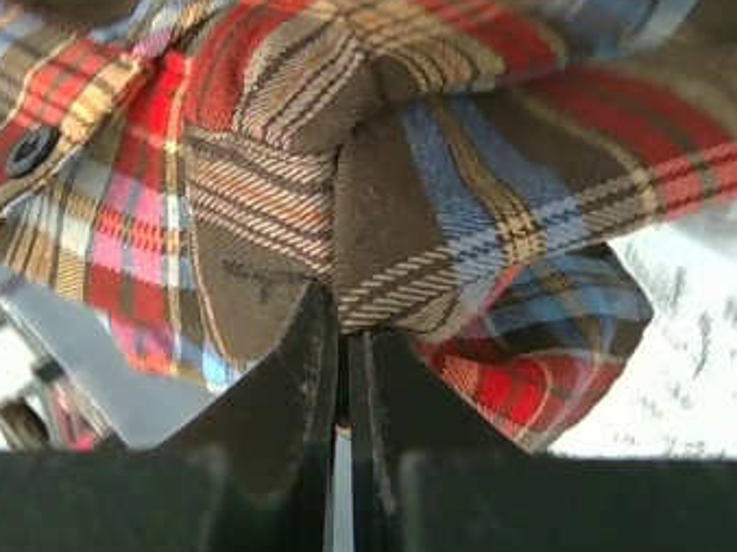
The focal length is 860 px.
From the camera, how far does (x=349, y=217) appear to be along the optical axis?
13.1 centimetres

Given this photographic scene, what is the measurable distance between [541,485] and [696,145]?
5.06 inches

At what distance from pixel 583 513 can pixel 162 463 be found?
0.016 metres

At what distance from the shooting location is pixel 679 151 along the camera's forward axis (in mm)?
147

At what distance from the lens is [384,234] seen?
0.129 metres

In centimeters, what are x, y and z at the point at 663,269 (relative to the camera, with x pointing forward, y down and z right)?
(24.9, -0.2, 8.5)

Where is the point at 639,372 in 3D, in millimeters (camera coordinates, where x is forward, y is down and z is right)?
(279, 30, 87)

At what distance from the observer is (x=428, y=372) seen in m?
0.102

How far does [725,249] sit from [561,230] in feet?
0.377

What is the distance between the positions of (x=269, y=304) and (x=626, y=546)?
0.381 ft

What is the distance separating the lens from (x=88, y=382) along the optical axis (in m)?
0.866

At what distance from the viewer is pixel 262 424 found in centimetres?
8.6

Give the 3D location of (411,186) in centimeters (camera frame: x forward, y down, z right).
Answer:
(13.6, -1.4, 0.7)

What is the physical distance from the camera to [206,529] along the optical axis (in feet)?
0.118

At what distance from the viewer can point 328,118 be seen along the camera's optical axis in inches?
5.48

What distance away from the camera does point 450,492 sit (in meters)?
0.034
